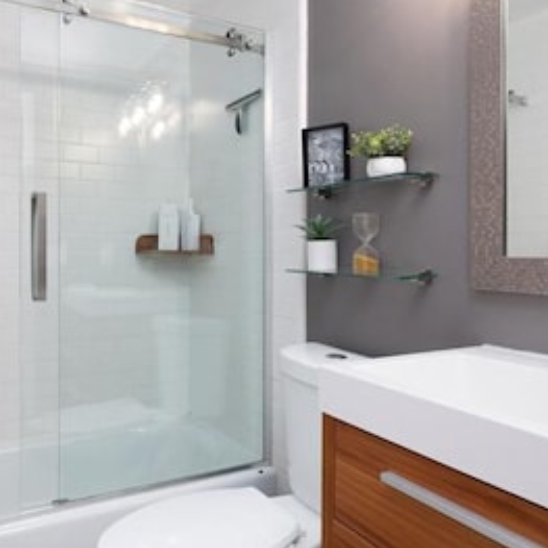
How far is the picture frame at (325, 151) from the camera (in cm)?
178.7
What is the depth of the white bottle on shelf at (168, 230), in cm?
220.5
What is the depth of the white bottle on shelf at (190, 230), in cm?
225.2
